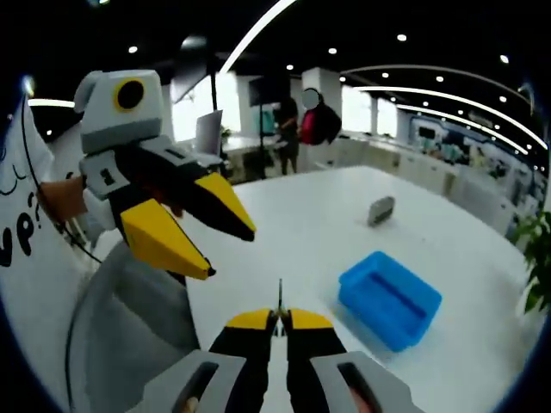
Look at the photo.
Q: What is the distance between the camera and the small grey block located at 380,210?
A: About 0.468m.
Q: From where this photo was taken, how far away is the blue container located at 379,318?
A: 0.211m or so.
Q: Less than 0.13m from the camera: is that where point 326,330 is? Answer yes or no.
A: Yes
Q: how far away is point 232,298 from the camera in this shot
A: The camera is 0.306m from point 232,298.
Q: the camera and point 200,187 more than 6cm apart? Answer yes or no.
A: Yes
